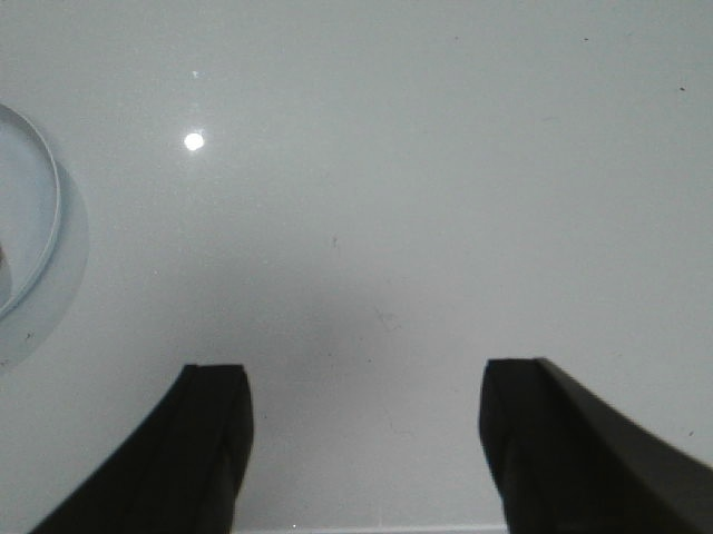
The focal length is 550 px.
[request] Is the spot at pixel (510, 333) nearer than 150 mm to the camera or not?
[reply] no
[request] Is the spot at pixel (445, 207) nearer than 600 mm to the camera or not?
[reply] yes
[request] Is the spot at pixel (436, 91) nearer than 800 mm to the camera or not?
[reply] yes
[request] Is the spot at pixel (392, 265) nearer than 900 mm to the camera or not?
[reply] yes
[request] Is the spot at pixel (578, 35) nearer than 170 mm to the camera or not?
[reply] no
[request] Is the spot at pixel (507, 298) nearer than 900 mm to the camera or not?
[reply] yes
